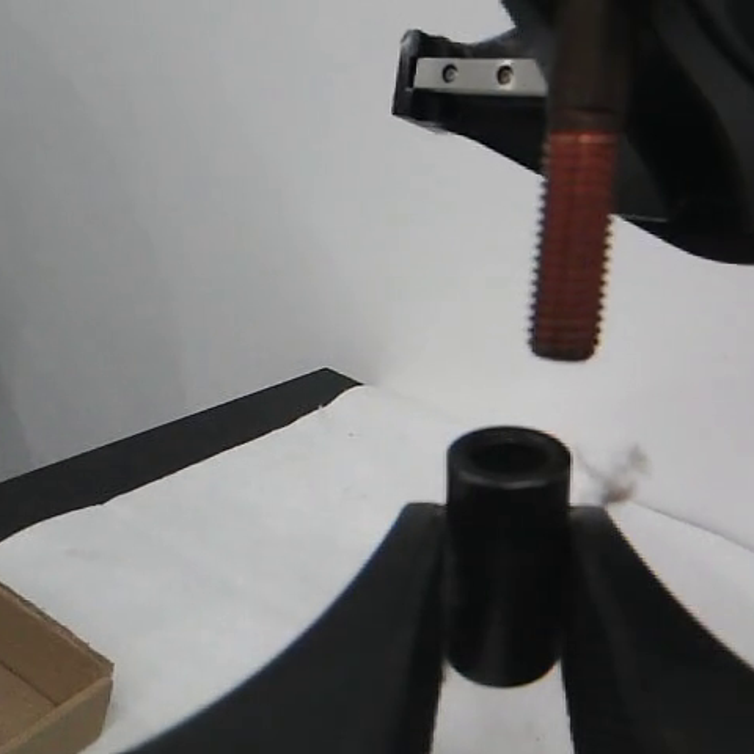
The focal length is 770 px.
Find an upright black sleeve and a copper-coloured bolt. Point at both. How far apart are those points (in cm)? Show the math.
Upright black sleeve: pixel (509, 542), depth: about 10.3 cm
Copper-coloured bolt: pixel (572, 237), depth: about 8.8 cm
Difference across the image: about 3.9 cm
Depth difference = 10.3 - 8.8 = 1.5 cm
Straight-line distance = sqrt(difference across the image^2 + depth difference^2) = sqrt(3.9^2 + 1.5^2) = 4.2 cm
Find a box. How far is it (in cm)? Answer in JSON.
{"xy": [32, 682], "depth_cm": 42.9}
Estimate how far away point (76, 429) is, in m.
1.183
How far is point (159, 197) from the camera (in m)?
1.006
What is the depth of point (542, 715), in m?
0.508
